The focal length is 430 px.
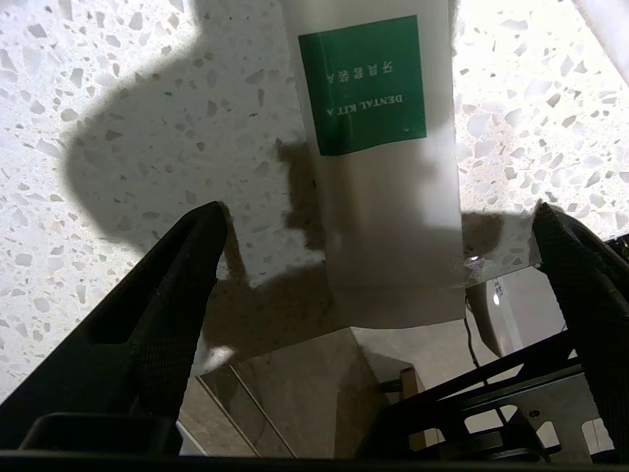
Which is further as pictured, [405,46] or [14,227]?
[14,227]

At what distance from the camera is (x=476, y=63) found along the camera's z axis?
105mm

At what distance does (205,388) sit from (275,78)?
19.48 inches

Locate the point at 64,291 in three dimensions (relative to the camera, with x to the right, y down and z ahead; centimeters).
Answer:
(-8.3, 1.9, 14.8)

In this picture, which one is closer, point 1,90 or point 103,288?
point 1,90

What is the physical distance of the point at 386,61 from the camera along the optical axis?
0.099m

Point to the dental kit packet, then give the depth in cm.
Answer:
[379,163], 11.0 cm

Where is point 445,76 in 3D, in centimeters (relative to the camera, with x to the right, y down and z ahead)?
(3.2, -3.9, 10.3)

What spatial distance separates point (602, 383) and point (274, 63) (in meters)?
0.109

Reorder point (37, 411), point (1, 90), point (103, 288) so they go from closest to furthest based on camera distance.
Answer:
point (37, 411) → point (1, 90) → point (103, 288)

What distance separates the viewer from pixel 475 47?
103mm

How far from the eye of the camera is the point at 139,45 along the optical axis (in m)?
0.111

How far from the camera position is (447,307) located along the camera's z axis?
129mm

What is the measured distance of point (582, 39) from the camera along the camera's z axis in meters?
0.100

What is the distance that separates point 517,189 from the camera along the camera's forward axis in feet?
0.386

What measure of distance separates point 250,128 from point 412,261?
2.32 inches

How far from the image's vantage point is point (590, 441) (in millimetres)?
254

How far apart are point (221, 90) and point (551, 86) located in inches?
3.36
